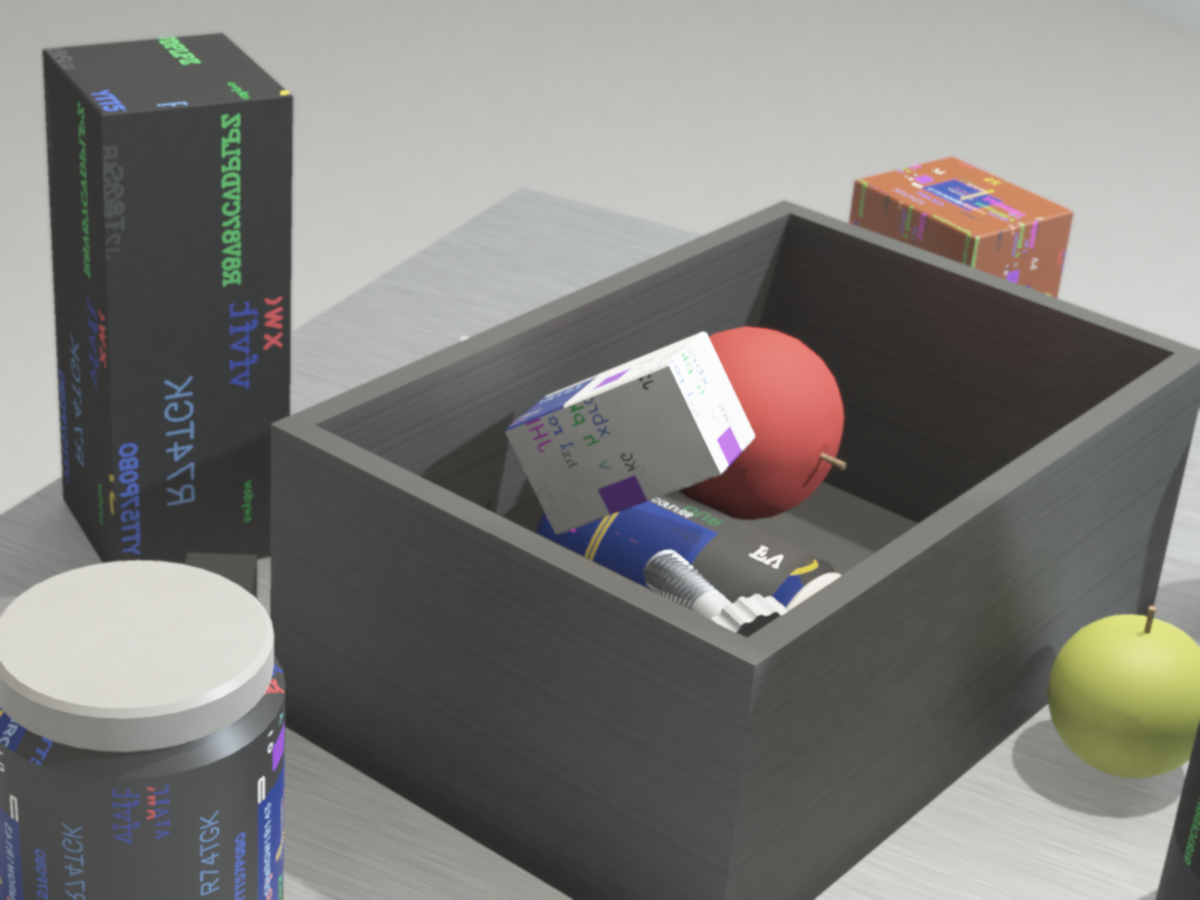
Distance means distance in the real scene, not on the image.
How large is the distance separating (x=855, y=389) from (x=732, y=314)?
6.4 cm

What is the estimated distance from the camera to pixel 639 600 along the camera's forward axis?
0.664m

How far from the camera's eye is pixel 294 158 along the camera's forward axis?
322.0 centimetres

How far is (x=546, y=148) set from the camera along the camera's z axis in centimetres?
333.2

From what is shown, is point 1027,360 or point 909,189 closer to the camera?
point 1027,360

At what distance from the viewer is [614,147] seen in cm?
335.7

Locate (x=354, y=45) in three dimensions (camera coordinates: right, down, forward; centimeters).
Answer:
(-40.6, -66.9, 368.0)

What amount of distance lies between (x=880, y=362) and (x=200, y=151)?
0.305 metres

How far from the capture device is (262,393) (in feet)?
2.816

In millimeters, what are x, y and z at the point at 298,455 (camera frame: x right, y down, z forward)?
(-100, 2, 740)

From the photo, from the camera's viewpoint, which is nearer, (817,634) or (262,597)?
(817,634)

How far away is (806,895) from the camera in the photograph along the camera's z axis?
0.728m

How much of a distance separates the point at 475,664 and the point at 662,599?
8.2 cm

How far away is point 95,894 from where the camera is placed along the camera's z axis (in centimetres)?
63.6

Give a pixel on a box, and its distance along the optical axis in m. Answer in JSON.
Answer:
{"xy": [631, 434], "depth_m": 0.777}

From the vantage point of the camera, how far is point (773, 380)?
2.705 ft

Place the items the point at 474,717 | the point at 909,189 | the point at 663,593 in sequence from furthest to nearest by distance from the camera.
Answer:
the point at 909,189 → the point at 663,593 → the point at 474,717

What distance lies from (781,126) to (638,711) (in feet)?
9.483
